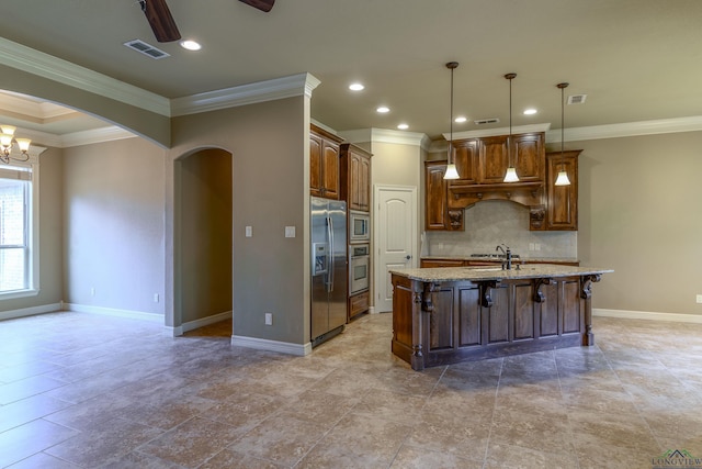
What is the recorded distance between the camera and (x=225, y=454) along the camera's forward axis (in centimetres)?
234

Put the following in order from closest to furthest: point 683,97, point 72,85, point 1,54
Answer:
1. point 1,54
2. point 72,85
3. point 683,97

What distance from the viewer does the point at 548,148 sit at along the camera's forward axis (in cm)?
640

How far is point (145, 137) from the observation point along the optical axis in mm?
4785

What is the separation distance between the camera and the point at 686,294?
5707 millimetres

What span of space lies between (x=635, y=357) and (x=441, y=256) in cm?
327

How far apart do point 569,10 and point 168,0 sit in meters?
3.02

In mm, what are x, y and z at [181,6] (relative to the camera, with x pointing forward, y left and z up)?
(2850, 1276, 1718)

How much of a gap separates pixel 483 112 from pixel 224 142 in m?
3.63

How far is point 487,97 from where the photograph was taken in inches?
190

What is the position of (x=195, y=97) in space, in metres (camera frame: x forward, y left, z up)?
(4.73, 1.94, 1.71)

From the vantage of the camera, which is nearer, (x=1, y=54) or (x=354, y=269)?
(x=1, y=54)

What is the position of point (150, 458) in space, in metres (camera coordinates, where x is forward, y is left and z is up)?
(2.29, 1.21, -1.36)

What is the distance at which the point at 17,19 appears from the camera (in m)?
2.99

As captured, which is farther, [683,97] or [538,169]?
[538,169]

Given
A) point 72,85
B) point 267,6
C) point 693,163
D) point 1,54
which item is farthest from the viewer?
point 693,163

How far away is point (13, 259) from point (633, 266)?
9.99 m

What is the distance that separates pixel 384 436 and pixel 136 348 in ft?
11.1

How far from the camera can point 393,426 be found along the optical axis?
2.67m

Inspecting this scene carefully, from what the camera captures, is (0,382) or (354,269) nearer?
(0,382)

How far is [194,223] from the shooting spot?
17.4 ft

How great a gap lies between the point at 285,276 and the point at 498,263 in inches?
139

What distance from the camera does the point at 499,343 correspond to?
410 centimetres
